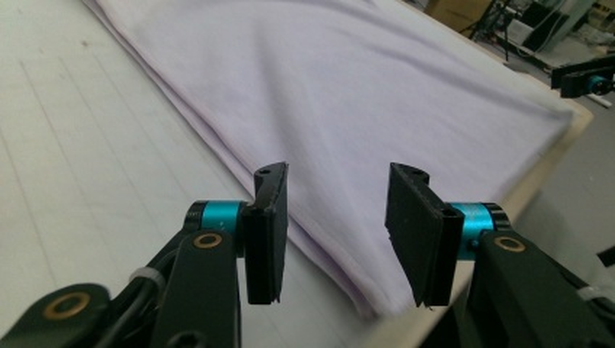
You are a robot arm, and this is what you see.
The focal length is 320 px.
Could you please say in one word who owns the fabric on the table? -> Unknown
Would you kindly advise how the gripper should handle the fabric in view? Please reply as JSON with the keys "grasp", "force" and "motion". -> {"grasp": "pinch a corner or edge between the jaws", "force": "gentle but firm enough not to slip", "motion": "lift slowly and smoothly to avoid snagging or bunching"}
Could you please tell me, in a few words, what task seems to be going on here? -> Folding or handling a cloth
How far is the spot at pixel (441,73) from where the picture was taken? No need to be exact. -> about 37 cm
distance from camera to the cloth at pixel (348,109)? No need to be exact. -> about 26 cm
